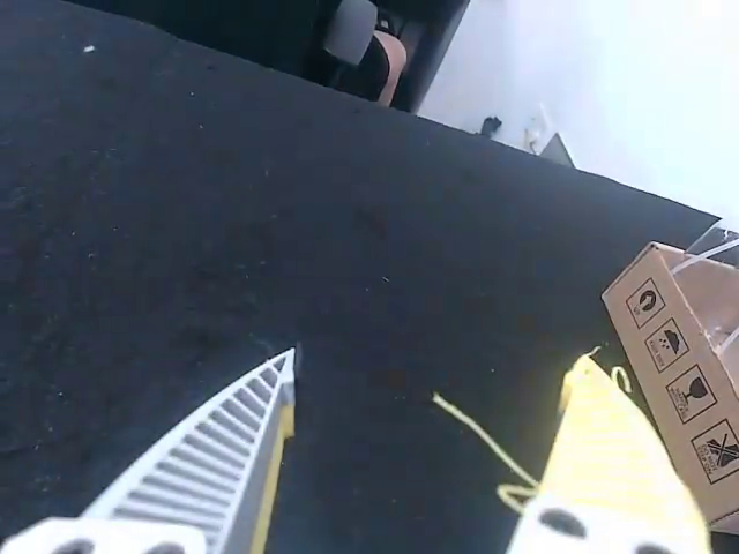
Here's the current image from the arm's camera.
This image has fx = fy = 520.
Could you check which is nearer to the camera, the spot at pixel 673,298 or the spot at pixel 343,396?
The spot at pixel 343,396.
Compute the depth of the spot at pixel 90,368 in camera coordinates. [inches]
8.4 in.
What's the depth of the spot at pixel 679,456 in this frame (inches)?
10.7 in.
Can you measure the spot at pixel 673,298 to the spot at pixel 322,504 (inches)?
9.1 in.
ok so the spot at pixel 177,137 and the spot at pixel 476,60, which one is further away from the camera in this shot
The spot at pixel 476,60.
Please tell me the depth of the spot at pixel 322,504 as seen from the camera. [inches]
8.1 in.
